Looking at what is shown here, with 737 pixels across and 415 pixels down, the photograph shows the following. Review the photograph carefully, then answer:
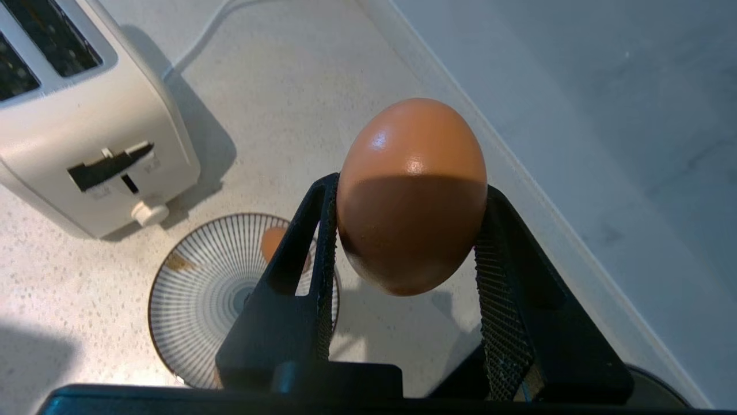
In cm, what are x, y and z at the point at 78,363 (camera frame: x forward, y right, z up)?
(32.5, -25.9, -13.8)

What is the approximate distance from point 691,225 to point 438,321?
11.32 inches

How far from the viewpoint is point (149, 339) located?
345 mm

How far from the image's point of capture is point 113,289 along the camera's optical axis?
1.154ft

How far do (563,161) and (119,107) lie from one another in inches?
18.47

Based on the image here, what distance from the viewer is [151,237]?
0.376 m

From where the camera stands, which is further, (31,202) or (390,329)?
(390,329)

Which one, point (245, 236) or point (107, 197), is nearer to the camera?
point (107, 197)

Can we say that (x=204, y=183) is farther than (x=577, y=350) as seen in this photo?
Yes

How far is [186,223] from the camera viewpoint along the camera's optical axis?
39.0 centimetres

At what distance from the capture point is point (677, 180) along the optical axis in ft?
1.258

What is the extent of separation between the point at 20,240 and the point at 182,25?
1.008ft

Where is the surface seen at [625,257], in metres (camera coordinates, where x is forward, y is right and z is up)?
(0.465, 0.318, -0.063)

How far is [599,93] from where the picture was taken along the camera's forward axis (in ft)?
1.313

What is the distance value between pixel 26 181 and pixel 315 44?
383mm

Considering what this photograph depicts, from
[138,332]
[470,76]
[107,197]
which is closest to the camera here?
[107,197]

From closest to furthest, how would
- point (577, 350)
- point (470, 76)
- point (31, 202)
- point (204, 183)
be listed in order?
point (577, 350), point (31, 202), point (204, 183), point (470, 76)

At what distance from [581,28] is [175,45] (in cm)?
47.0

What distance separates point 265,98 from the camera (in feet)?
1.535

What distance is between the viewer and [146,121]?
0.880 feet

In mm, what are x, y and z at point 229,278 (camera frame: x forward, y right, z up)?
(372, -143, -70)

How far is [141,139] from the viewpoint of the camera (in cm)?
27.3

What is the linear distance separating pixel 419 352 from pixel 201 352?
0.708ft
